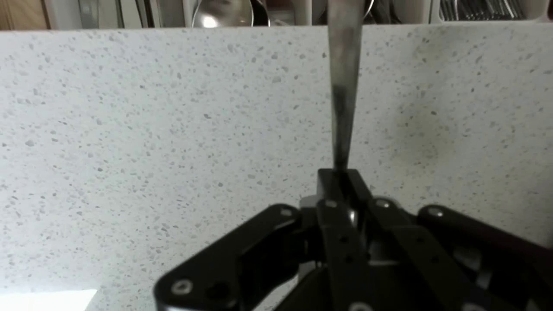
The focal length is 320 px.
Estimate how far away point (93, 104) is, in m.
0.208
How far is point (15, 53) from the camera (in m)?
0.195
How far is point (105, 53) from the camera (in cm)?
19.9
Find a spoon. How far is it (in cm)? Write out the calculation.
Pixel: (219, 13)
Opposite edges: (194, 14), (252, 14)
Size in the image = 252 − 194 = 58 px
True size ≈ 5.5 cm
Depth = focal length × true size / size in the image = 320 × 5.5 / 58 = 30.3 cm
